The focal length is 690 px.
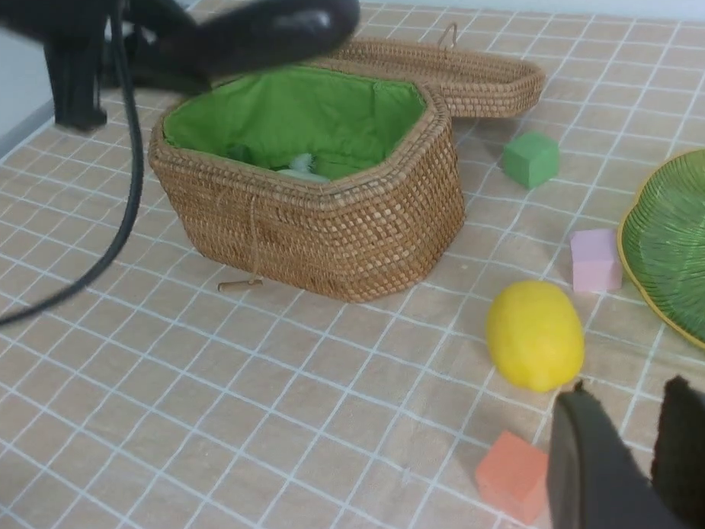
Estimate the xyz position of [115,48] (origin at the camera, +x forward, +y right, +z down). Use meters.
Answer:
(0.372, -0.126, -0.115)

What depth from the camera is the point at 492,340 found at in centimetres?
48.5

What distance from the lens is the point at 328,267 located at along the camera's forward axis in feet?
1.881

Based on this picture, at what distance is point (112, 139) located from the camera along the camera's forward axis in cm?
91.6

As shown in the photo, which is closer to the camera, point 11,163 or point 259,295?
point 259,295

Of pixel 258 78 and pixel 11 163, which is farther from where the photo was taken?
pixel 11 163

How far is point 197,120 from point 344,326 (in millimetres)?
237

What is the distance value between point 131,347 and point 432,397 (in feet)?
0.942

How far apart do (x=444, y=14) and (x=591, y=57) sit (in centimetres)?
24.1

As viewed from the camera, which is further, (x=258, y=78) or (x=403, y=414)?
(x=258, y=78)

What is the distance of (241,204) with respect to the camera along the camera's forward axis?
57.7cm

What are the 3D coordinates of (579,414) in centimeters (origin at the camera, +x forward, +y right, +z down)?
(10.3, 3.4, 2.2)

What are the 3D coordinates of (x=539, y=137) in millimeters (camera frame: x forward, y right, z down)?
(650, 176, -119)

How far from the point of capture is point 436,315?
571mm

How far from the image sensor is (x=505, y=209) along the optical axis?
2.103 ft

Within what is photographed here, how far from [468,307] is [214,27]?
11.48 inches

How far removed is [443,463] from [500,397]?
6.6cm

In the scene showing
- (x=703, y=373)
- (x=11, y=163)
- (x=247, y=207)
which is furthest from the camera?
(x=11, y=163)

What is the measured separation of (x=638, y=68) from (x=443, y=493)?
52.6 cm

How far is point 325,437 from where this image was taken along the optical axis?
0.516 meters

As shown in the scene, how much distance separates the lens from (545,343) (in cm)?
46.1

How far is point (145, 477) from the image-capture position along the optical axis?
1.741 ft

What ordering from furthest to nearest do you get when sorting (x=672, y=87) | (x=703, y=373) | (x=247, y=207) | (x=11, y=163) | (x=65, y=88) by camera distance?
(x=11, y=163), (x=672, y=87), (x=247, y=207), (x=703, y=373), (x=65, y=88)
